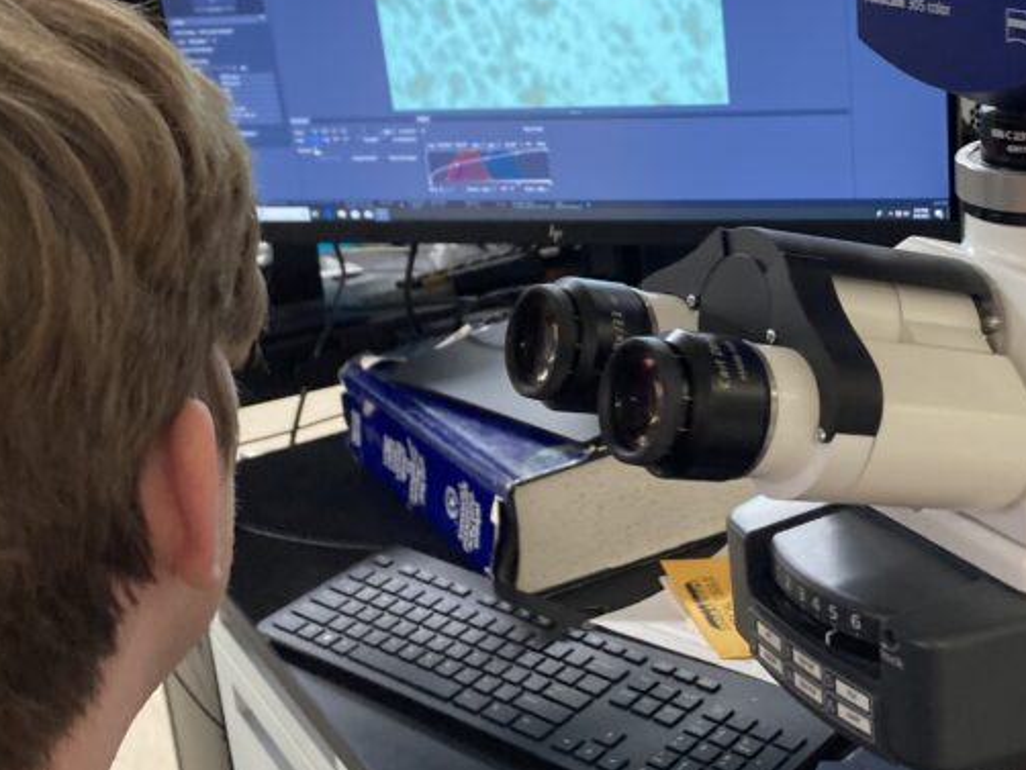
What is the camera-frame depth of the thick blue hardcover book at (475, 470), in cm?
116.8
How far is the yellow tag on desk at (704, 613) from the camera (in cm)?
105.8
